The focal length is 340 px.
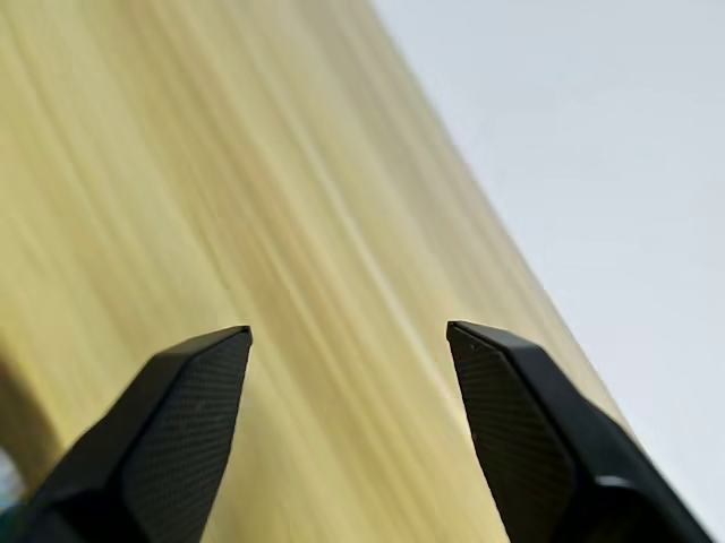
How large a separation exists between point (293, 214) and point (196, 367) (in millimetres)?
166

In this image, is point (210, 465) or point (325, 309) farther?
point (325, 309)

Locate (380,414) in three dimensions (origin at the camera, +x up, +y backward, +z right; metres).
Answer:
(-0.074, -0.210, 0.012)

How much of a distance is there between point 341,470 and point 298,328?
0.260 feet

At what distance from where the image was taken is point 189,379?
66mm

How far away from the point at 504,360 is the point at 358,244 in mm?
188

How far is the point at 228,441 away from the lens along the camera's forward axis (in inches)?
3.36

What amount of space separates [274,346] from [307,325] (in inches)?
0.99

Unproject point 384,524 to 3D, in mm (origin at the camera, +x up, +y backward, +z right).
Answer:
(-124, -185, 13)

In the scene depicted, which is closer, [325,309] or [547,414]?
[547,414]

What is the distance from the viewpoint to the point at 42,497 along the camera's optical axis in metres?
0.04

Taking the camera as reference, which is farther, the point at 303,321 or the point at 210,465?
the point at 303,321

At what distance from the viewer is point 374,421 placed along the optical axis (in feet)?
0.68

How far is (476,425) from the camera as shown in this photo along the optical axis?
0.275ft

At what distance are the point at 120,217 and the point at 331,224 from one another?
0.396ft

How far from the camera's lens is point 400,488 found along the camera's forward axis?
0.20 m

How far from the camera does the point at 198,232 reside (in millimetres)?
180

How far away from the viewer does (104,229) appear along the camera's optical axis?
15.2 cm

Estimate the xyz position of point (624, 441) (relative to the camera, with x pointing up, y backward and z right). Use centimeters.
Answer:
(-2.4, -5.4, 4.2)

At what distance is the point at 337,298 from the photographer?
222 millimetres
